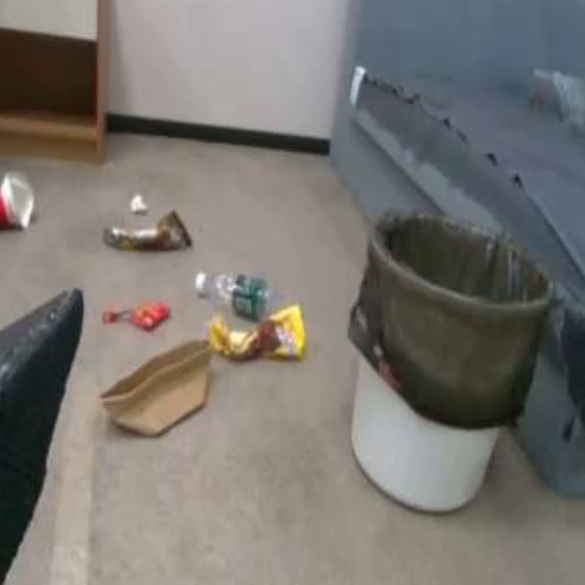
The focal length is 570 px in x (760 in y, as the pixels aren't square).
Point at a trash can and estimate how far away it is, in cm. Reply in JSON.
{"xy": [453, 306], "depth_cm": 64.5}
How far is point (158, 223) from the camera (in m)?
1.38
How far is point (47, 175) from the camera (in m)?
1.50
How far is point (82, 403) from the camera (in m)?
0.84
